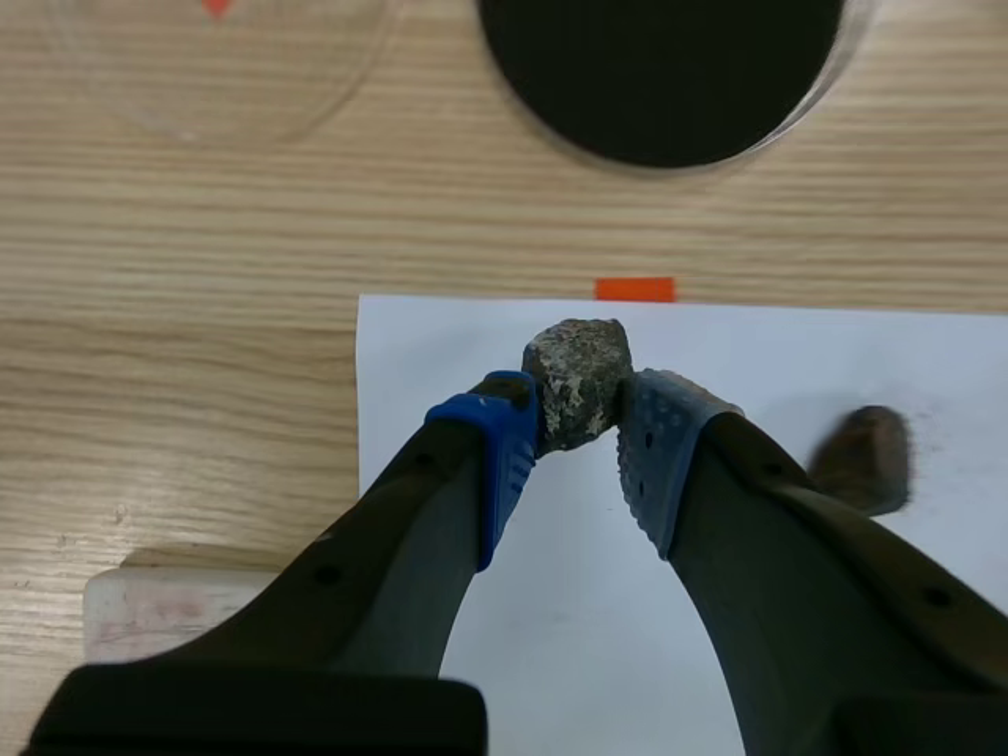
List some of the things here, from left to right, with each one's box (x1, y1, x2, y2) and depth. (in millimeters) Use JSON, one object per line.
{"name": "clear round dish", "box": [49, 0, 397, 145], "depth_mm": 152}
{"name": "white paper sheet", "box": [358, 296, 1008, 756], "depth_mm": 172}
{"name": "black round dish", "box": [480, 0, 844, 169], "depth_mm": 144}
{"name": "orange tape piece", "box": [595, 277, 676, 302], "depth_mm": 156}
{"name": "brown stone", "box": [810, 406, 910, 517], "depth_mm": 143}

